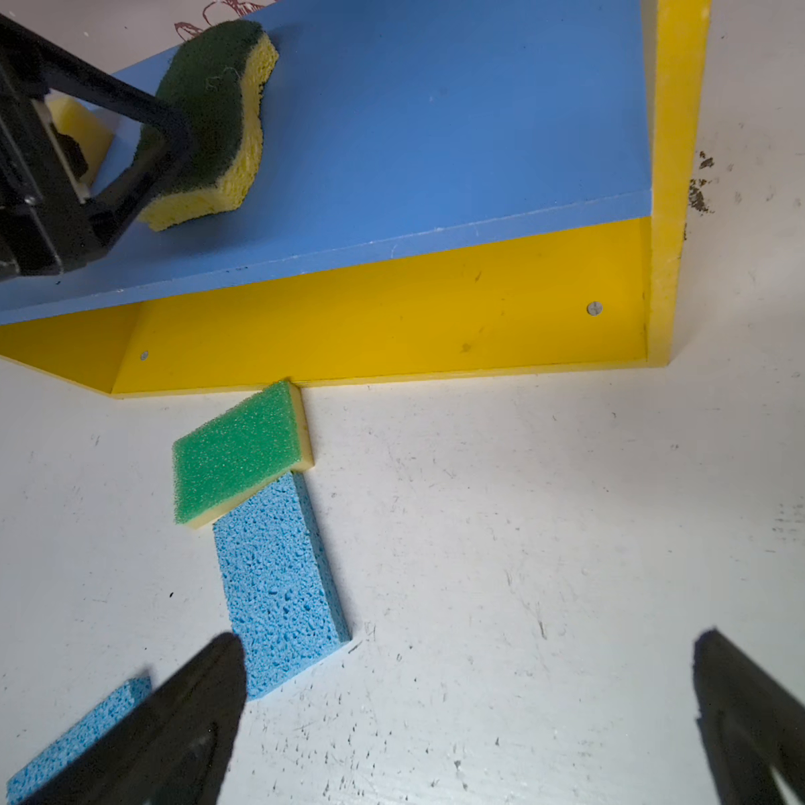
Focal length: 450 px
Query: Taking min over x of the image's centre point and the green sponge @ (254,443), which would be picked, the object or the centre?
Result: the object
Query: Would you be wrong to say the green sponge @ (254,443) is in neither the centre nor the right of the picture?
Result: no
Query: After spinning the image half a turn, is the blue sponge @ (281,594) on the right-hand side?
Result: yes
